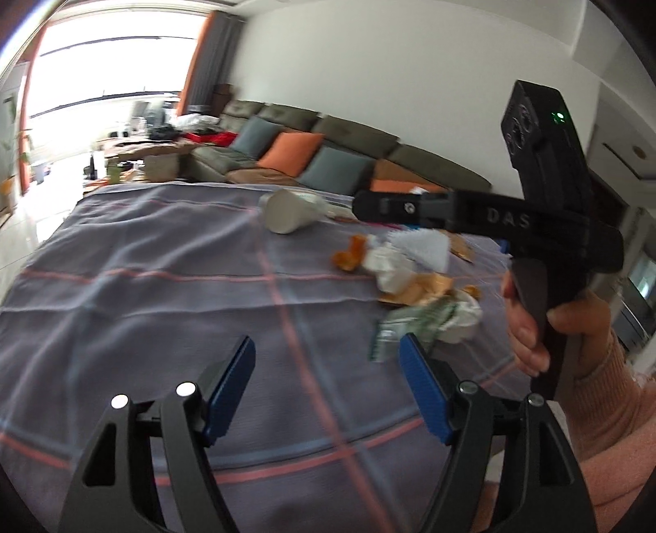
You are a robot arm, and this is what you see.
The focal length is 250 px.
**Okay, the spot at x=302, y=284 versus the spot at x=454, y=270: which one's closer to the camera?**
The spot at x=302, y=284.

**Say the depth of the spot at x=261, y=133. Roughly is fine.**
180 cm.

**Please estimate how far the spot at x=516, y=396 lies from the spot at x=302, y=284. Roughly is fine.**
24 cm.

